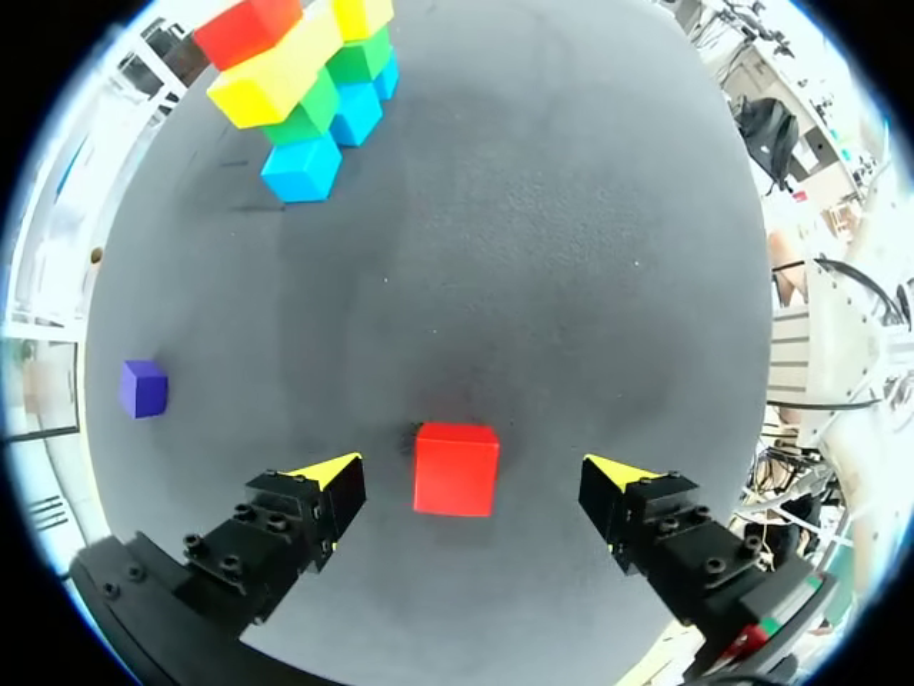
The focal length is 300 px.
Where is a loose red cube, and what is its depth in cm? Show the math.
Location: (457, 469)
Endpoints: (415, 467), (494, 472)
Size in the image = √((494 − 415)² + (472 − 467)²) = 79 px
True size ≈ 2.8 cm
Depth = focal length × true size / size in the image = 300 × 2.8 / 79 = 10.6 cm
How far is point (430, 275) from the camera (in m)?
0.134
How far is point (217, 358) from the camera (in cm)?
12.8
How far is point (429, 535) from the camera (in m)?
0.130
